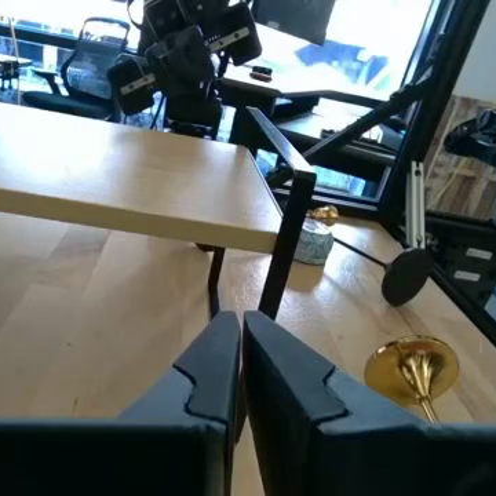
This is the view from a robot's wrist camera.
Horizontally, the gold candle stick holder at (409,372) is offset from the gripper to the right.
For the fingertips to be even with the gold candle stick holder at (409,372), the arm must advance 17.2 centimeters.
